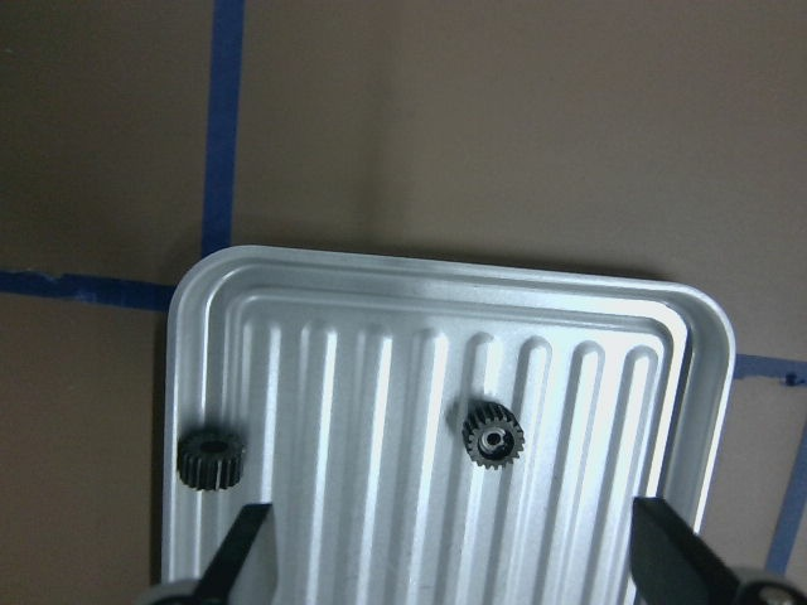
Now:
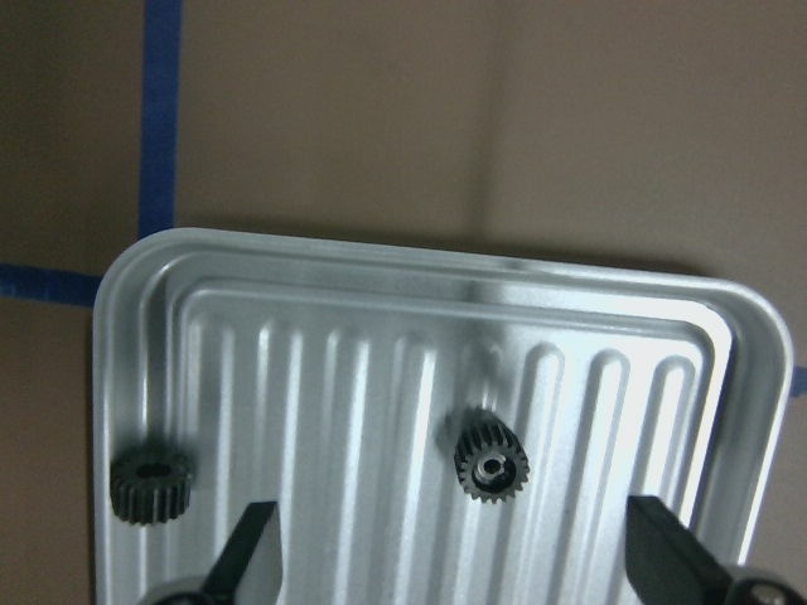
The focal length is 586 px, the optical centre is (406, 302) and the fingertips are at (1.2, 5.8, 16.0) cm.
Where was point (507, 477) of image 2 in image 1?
[506, 447]
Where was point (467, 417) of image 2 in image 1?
[472, 399]
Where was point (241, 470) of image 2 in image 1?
[284, 447]
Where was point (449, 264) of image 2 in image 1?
[458, 272]
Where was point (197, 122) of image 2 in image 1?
[252, 158]
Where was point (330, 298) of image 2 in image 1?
[360, 301]
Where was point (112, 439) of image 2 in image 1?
[179, 420]
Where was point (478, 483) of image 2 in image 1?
[482, 452]
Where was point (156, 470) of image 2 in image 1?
[215, 446]
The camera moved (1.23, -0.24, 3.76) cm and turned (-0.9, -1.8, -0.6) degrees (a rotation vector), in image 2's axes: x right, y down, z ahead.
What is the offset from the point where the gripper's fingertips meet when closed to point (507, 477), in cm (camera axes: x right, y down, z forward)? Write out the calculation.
In image 1: (506, 447)
Lens distortion: small
Without the rotation = (506, 447) rotated by (0.9, 1.8, 0.6) degrees = (523, 439)
Disparity in y = 439 - 477 = -38 px
Pixels from centre = 439 - 302 = 137 px
Depth = (focal length * move down - pixels from centre * move ahead) / disparity = (586 * (-0.24) - 137 * 3.76) / (-38) = (-140.64 - 515.12) / (-38) = -655.76 / (-38) = 17.3 cm
Right of the camera = (x - centre x) * depth / focal length = (507 - 406) * 17.3 / 586 = 3.0 cm
Down from the camera = (y - centre y) * depth / focal length = (477 - 302) * 17.3 / 586 = 5.2 cm
From the fingertips = (right, down, depth) - fingertips = (3.0, 5.2, 17.3) - (1.2, 5.8, 16.0) = (1.8, -0.6, 1.3) cm
Would closing now pinch that exact spot? maybe
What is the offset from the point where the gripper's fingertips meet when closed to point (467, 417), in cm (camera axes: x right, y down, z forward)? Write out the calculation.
In image 1: (472, 399)
Lens distortion: small
Without the rotation = (472, 399) rotated by (0.9, 1.8, 0.6) degrees = (490, 391)
Disparity in y = 391 - 417 = -26 px
Pixels from centre = 391 - 302 = 89 px
Depth = (focal length * move down - pixels from centre * move ahead) / disparity = (586 * (-0.24) - 89 * 3.76) / (-26) = (-140.64 - 334.64) / (-26) = -475.28 / (-26) = 18.3 cm
Right of the camera = (x - centre x) * depth / focal length = (467 - 406) * 18.3 / 586 = 1.9 cm
Down from the camera = (y - centre y) * depth / focal length = (417 - 302) * 18.3 / 586 = 3.6 cm
From the fingertips = (right, down, depth) - fingertips = (1.9, 3.6, 18.3) - (1.2, 5.8, 16.0) = (0.7, -2.2, 2.3) cm
Would closing now pinch that exact spot? no
